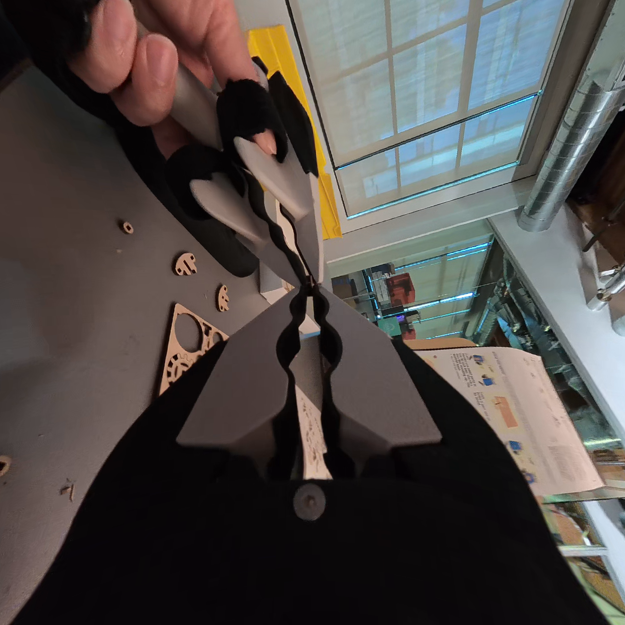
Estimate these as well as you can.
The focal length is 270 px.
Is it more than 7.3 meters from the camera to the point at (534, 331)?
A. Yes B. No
B
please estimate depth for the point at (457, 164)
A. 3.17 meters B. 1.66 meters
A
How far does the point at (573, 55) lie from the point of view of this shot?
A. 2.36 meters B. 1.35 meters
A
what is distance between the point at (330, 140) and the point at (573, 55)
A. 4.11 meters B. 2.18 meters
B
